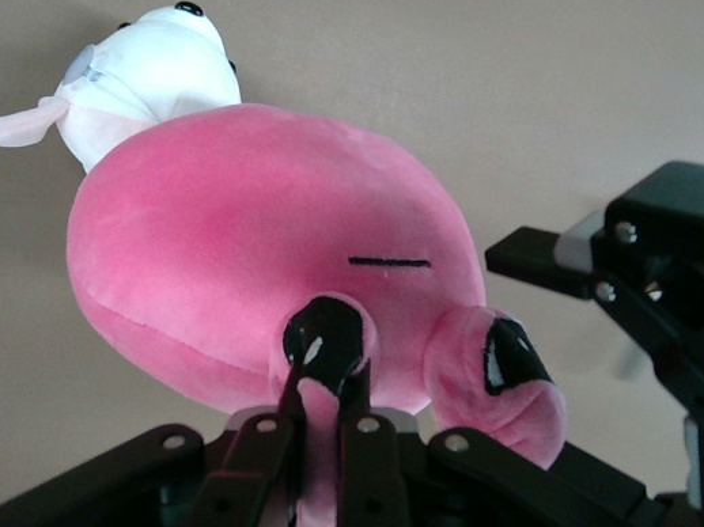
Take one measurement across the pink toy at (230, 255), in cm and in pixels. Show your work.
True size ≈ 15.8 cm
Edges: (68, 228), (485, 300)
Size in the image = √((485 − 68)² + (300 − 228)²) = 423 px
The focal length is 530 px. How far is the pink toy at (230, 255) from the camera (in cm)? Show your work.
Distance = focal length × true size ÷ size in the image = 530 × 15.8 ÷ 423 = 19.8 cm
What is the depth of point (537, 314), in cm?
67.8
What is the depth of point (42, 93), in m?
0.395
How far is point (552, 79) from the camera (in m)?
0.594
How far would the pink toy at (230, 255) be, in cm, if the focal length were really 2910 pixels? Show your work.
Distance = focal length × true size ÷ size in the image = 2910 × 15.8 ÷ 423 = 108.7 cm
